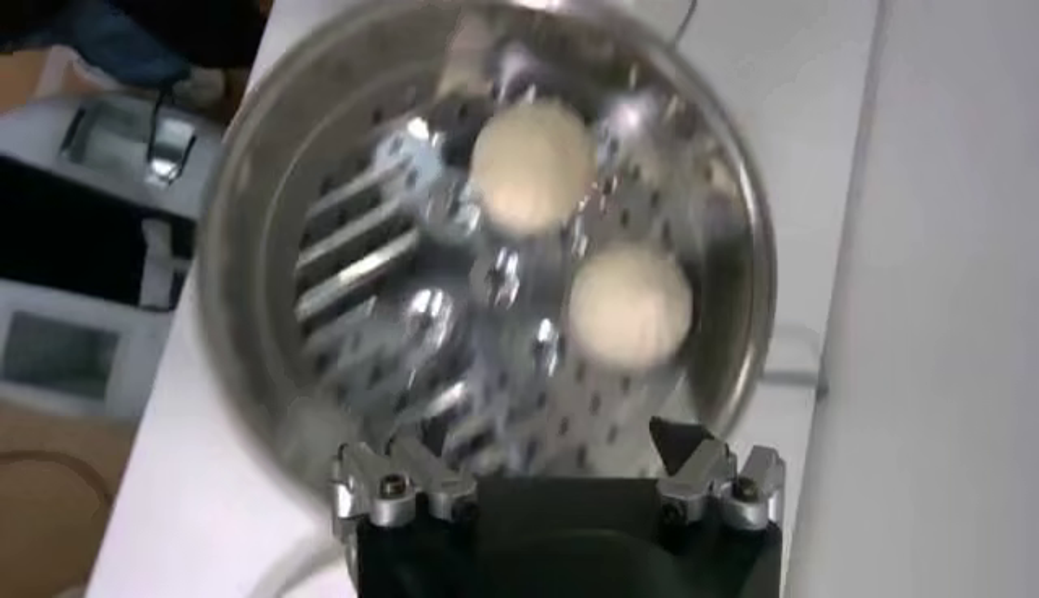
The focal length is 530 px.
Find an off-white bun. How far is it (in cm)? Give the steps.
Location: (536, 147)
Edge pixels: (512, 108), (558, 224)
Size in pixels = √((558 - 512)² + (224 - 108)²) = 125 px
Actual size ≈ 7.4 cm
Distance from the camera = focal length × actual size / size in pixels = 530 × 7.4 / 125 = 31.4 cm
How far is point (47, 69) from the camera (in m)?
1.144
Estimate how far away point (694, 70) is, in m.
0.291
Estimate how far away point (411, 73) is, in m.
0.330
